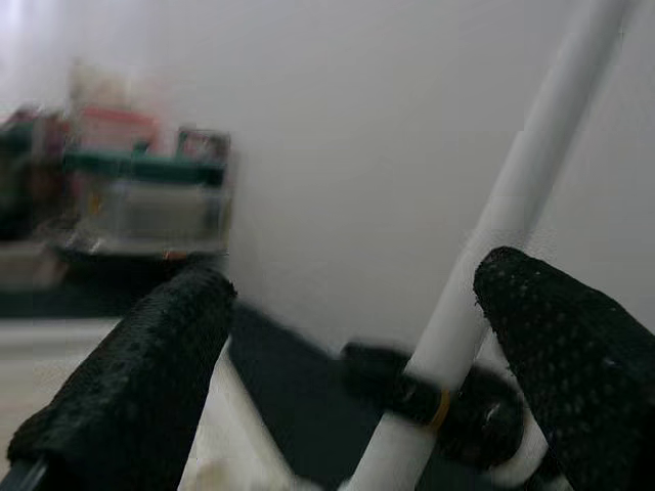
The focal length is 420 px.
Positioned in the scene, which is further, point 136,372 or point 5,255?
point 5,255

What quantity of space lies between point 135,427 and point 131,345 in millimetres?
12

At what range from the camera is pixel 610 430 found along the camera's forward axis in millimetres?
61

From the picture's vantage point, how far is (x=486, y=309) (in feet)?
0.327

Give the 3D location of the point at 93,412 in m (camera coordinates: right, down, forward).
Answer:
(-0.032, 0.023, 0.056)

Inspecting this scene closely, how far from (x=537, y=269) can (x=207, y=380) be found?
0.073 m

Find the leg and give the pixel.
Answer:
[503, 215]

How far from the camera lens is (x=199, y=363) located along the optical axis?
8.0 cm

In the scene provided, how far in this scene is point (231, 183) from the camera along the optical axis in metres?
1.019

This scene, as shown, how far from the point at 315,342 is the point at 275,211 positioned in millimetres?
294

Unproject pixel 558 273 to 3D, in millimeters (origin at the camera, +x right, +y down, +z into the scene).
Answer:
(46, 6, 85)

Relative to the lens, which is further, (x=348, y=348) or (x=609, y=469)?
(x=348, y=348)

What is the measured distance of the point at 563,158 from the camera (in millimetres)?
276

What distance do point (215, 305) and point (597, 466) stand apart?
7.5 cm

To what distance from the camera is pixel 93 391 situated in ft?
0.188

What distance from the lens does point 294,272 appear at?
87.1 centimetres

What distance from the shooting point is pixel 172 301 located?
0.078 meters

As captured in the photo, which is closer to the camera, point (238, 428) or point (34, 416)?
point (34, 416)
